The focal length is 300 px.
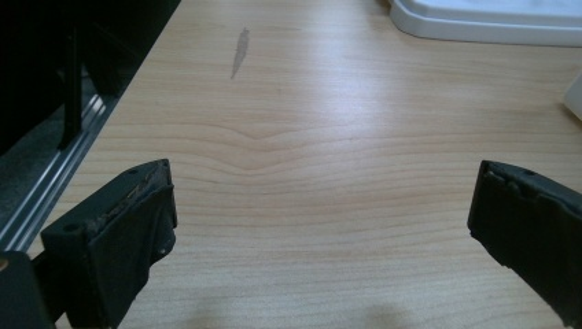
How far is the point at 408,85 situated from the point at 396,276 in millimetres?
156

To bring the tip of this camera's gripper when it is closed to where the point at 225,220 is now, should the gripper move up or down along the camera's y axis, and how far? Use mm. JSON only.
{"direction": "down", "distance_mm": 23}

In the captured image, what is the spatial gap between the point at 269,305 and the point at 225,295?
1.7 cm

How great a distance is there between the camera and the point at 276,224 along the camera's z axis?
0.433 feet

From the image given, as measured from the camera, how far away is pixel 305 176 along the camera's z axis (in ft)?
0.50

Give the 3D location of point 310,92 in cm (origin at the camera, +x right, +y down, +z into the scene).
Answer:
(1.4, -5.0, 20.8)

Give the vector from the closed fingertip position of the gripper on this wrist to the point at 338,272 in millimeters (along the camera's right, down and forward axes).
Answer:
(9, 41, 7)

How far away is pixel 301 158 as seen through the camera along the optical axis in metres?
0.16

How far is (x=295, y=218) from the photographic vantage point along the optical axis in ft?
0.44

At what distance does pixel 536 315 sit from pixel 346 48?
22.2 centimetres

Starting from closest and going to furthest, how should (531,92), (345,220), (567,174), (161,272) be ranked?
(161,272)
(345,220)
(567,174)
(531,92)

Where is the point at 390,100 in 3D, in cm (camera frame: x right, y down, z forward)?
(6.9, -4.5, 20.8)

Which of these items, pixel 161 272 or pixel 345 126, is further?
pixel 345 126

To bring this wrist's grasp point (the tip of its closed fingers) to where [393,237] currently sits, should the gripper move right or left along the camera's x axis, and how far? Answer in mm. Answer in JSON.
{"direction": "right", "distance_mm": 35}

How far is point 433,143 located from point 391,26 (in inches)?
7.14

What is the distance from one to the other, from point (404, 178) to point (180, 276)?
116 mm

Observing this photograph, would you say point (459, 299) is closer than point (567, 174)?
Yes

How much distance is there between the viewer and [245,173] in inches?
5.95

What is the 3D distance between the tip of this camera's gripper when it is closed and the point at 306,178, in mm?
41

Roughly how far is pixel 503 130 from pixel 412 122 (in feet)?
0.20

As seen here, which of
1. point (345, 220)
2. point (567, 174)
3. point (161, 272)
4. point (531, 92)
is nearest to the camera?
point (161, 272)

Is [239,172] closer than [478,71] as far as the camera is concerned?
Yes

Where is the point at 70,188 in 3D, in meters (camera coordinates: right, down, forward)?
(-0.100, 0.011, 0.134)

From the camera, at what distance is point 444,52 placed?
0.27m

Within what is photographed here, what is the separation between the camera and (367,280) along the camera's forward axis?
0.12 meters

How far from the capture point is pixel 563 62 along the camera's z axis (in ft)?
0.89

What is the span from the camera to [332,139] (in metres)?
0.17
